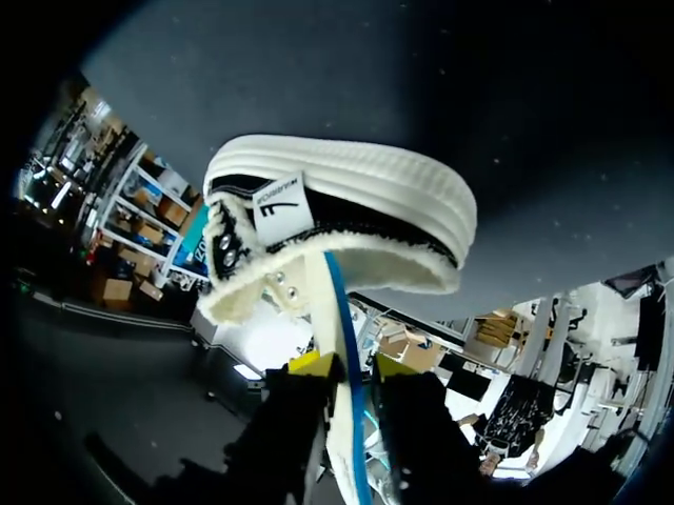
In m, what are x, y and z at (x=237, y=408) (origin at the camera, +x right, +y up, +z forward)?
(-2.044, -2.510, 2.990)

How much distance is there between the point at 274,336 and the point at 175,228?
7.803 ft

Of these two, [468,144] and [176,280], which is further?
[176,280]

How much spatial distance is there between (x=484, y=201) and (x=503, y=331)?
295.1cm

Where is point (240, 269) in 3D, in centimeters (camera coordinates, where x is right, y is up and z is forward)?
(-6.2, -0.1, 11.3)

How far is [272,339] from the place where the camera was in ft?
11.615

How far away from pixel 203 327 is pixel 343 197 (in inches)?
184.81

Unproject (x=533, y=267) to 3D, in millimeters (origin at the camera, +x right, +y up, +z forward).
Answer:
(132, 1, 120)

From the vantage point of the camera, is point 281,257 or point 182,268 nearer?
point 281,257

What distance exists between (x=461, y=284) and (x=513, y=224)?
0.137m

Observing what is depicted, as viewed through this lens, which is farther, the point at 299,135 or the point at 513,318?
the point at 513,318

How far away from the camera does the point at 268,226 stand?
11.6 cm

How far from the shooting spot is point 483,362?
7.139 feet

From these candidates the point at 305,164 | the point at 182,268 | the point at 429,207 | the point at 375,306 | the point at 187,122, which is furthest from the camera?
the point at 182,268

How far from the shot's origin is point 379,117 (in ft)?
0.270

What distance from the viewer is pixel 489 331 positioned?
2.311m

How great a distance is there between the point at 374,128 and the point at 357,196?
3.6 centimetres

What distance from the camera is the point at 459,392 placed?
2399mm

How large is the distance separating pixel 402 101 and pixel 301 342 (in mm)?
3694

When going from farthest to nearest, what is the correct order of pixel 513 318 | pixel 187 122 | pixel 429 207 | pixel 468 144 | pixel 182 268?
pixel 182 268, pixel 513 318, pixel 187 122, pixel 429 207, pixel 468 144

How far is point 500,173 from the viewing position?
0.076m

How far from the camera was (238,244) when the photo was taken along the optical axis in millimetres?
124

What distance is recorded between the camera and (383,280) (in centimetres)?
14.4
